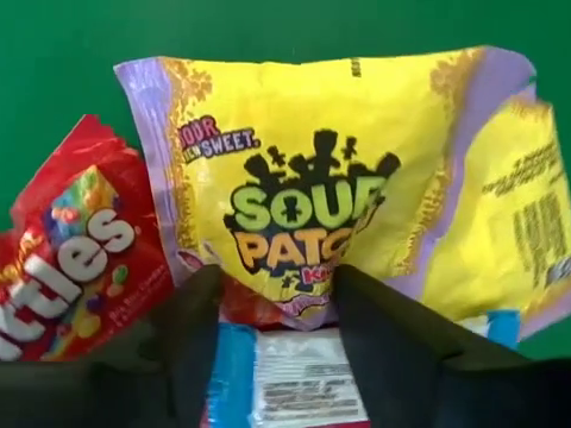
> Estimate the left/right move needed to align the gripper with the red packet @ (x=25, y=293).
Left 0.058 m.
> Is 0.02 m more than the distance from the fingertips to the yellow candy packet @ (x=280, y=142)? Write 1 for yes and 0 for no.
0
